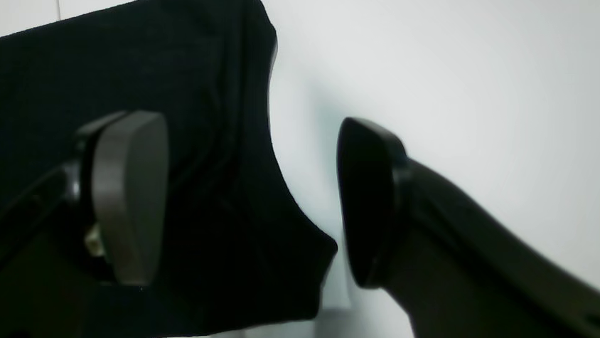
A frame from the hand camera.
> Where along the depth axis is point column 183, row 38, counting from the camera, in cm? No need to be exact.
Looks like 22 cm.
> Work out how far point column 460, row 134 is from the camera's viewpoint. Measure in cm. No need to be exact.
It's roughly 23 cm from the lens.
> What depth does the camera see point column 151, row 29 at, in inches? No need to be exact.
Point column 151, row 29 sits about 9 in away.
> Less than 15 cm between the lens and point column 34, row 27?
no
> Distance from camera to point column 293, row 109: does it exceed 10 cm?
yes
